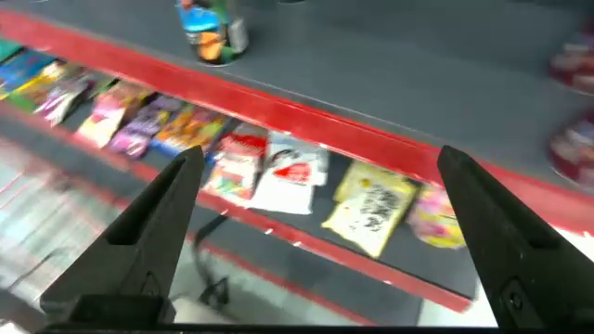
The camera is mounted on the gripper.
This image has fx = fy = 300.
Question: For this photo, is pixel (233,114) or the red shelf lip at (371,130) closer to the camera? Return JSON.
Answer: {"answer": "red shelf lip at (371,130)"}

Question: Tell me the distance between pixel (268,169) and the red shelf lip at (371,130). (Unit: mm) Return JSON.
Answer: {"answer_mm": 463}

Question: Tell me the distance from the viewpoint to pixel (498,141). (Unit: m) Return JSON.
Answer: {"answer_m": 0.298}

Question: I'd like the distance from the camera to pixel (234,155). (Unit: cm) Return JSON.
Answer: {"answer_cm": 77.2}

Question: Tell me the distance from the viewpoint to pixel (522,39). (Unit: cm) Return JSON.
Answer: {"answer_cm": 38.9}

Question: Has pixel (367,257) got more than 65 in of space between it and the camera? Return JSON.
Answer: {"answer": false}

